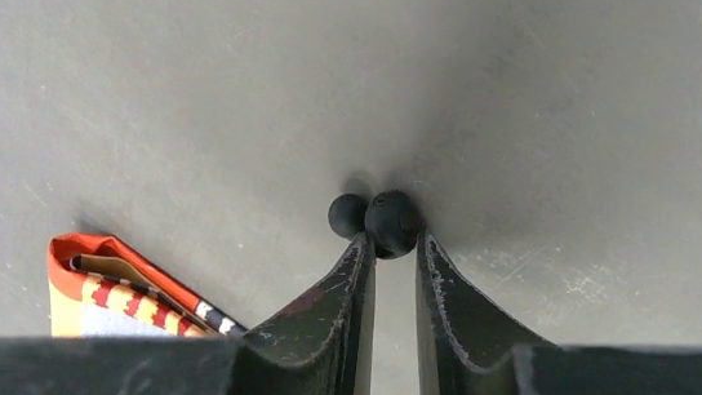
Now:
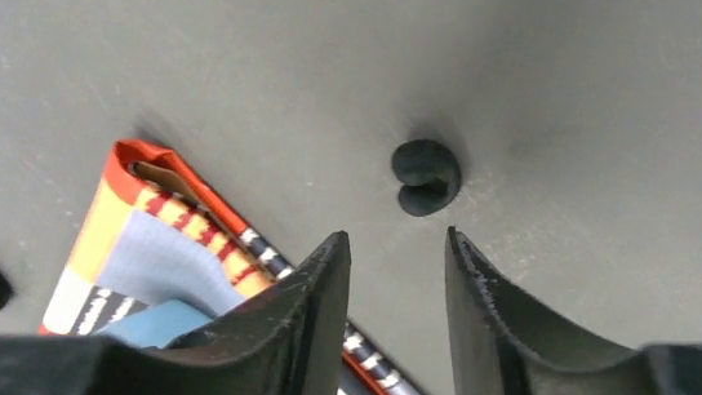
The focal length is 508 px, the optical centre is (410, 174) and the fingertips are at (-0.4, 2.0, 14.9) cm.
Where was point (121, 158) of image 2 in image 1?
[58, 255]
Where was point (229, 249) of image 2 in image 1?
[183, 328]
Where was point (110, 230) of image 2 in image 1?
[71, 330]
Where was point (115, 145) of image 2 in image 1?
[51, 243]
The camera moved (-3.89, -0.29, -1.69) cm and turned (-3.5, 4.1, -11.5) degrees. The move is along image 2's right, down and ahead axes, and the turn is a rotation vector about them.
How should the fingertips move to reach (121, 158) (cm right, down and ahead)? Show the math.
Same point in image 1: (58, 255)
Lens distortion: small
Corrected for the turn = (58, 255) rotated by (3.5, -4.1, 11.5) degrees = (-4, 148)
Disparity in x = -4 - 121 = -125 px
Pixels from centre = -4 - 410 = -414 px
Depth = (focal length × move right - pixels from centre × move ahead) / disparity = (508 × (-3.89) - (-414) × (-1.69)) / (-125) = (-1976.12 - 699.66) / (-125) = -2675.78 / (-125) = 21.4 cm
Right of the camera = (x - centre x) × depth / focal length = (121 - 410) × 21.4 / 508 = -12.2 cm
Down from the camera = (y - centre y) × depth / focal length = (158 - 174) × 21.4 / 508 = -0.7 cm
Offset = (right, down, depth) - fingertips = (-12.2, -0.7, 21.4) - (-0.4, 2.0, 14.9) = (-11.8, -2.7, 6.5) cm
Would the fingertips close on that exact spot? no
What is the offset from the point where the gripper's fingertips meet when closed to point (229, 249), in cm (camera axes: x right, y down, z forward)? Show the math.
Same point in image 1: (183, 328)
Lens distortion: small
Corrected for the turn = (183, 328) rotated by (3.5, -4.1, 11.5) degrees = (118, 247)
Disparity in x = 118 - 229 = -111 px
Pixels from centre = 118 - 410 = -292 px
Depth = (focal length × move right - pixels from centre × move ahead) / disparity = (508 × (-3.89) - (-292) × (-1.69)) / (-111) = (-1976.12 - 493.48) / (-111) = -2469.6 / (-111) = 22.2 cm
Right of the camera = (x - centre x) × depth / focal length = (229 - 410) × 22.2 / 508 = -7.9 cm
Down from the camera = (y - centre y) × depth / focal length = (249 - 174) × 22.2 / 508 = 3.3 cm
Offset = (right, down, depth) - fingertips = (-7.9, 3.3, 22.2) - (-0.4, 2.0, 14.9) = (-7.5, 1.3, 7.3) cm
Would the fingertips close on that exact spot? no
